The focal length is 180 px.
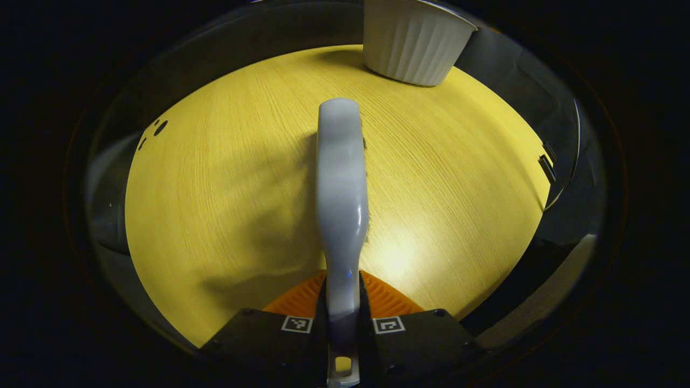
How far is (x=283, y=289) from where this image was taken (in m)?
0.126

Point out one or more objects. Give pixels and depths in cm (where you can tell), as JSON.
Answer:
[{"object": "metal bracket", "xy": [546, 161]}, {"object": "yellow desktop", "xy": [226, 194], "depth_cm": 14.5}, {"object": "white ribbed garbage bin", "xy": [412, 40]}, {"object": "small grey broom", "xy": [340, 183]}]

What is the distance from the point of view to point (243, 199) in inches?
5.72

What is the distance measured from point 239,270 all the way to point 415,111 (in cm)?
29.9

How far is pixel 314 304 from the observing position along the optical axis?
0.080 metres

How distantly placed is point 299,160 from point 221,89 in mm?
258

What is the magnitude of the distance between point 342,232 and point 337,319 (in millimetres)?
61

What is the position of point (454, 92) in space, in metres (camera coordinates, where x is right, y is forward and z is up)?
(0.223, 0.231, 0.239)

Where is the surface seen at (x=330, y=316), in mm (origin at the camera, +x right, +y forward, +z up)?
(-8, 78, -79)

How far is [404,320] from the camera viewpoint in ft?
0.188

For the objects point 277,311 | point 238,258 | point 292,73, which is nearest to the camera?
point 277,311

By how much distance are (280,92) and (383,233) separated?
9.60 inches

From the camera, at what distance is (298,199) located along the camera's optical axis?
150mm

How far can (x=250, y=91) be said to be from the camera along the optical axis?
0.190 meters

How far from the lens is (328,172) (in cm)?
10.2

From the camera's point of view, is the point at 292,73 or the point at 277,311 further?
the point at 292,73

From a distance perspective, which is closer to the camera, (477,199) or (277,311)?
(277,311)

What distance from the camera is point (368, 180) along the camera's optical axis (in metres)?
0.162
